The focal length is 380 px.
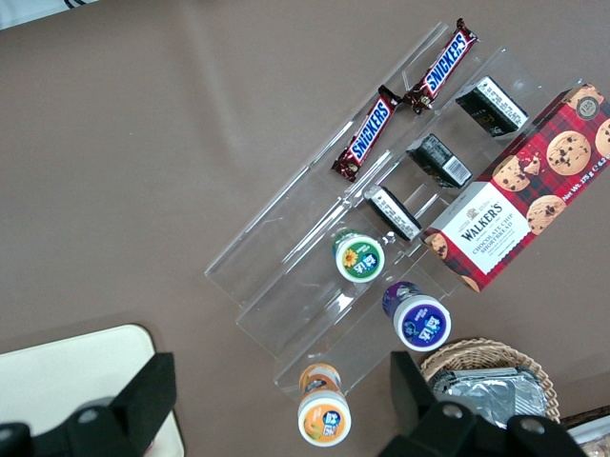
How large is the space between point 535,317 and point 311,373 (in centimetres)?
36.9

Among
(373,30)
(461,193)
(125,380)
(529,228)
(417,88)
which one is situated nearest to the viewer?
(529,228)

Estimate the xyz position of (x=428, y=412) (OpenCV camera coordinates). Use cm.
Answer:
(3.1, 4.9, 10.0)

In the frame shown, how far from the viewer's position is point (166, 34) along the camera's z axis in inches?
21.18

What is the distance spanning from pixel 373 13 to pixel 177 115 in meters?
0.316

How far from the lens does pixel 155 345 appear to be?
0.594 meters

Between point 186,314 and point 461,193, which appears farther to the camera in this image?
point 186,314

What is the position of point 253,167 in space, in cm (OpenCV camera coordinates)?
(-8.5, -8.7, 55.9)

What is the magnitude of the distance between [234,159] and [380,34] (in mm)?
276

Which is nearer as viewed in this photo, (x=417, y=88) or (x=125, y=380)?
(x=417, y=88)

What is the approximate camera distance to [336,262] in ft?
1.342

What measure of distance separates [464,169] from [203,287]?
398mm

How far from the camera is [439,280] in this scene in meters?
0.542

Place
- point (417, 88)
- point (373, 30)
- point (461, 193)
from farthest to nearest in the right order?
point (373, 30)
point (417, 88)
point (461, 193)

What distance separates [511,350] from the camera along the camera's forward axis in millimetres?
550

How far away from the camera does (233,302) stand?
0.576 meters

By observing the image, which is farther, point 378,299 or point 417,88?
point 378,299

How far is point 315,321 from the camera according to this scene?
1.878ft

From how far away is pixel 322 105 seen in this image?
0.554m

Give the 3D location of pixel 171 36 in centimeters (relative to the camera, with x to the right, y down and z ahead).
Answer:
(-19.8, -26.8, 53.9)

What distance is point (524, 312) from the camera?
23.02 inches

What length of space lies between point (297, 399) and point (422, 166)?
0.386 m

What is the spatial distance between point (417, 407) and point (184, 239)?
0.509 metres
